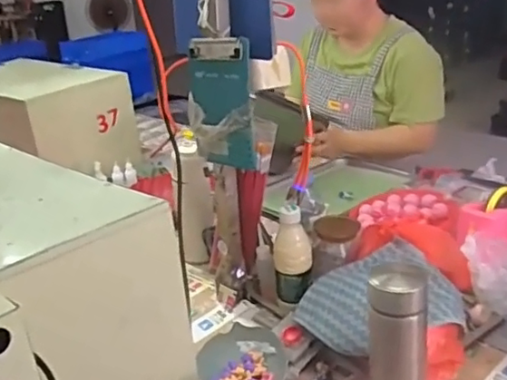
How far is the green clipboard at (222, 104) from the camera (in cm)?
85.8
